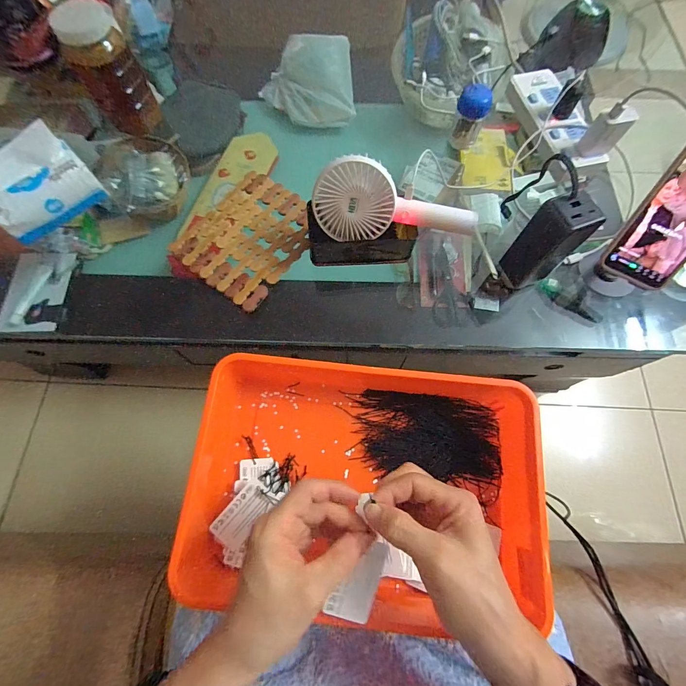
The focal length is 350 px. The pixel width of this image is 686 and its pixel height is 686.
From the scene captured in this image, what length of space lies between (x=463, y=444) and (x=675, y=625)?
0.36 meters

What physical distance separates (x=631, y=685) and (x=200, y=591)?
49.4cm

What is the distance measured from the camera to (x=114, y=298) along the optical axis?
0.73 m

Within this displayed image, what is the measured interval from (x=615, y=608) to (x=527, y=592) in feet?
0.83

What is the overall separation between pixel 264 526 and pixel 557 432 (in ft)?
4.36

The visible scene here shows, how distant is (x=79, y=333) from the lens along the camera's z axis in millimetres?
686

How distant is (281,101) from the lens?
84.4 centimetres

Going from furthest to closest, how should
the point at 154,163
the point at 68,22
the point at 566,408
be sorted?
the point at 566,408
the point at 154,163
the point at 68,22

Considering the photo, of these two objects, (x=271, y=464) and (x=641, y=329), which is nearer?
(x=271, y=464)

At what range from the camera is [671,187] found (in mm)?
403

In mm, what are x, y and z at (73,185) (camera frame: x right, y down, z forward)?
(-396, -232, 508)

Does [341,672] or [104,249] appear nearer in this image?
[341,672]

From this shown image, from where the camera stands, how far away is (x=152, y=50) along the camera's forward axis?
70.7 cm

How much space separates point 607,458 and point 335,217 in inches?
46.35

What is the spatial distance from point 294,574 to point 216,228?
467mm

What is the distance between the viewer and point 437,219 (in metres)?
0.43

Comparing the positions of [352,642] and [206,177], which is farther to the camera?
[206,177]

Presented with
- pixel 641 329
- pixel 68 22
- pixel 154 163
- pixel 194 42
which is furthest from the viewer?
pixel 194 42

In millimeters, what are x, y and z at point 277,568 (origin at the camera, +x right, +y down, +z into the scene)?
(-43, 148, 226)

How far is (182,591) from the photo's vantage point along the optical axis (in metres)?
0.29

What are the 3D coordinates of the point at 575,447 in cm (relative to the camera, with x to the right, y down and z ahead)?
(79.8, 35.8, 118.6)

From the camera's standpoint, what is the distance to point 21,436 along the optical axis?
90.1 cm

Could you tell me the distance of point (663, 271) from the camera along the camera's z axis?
1.400 feet
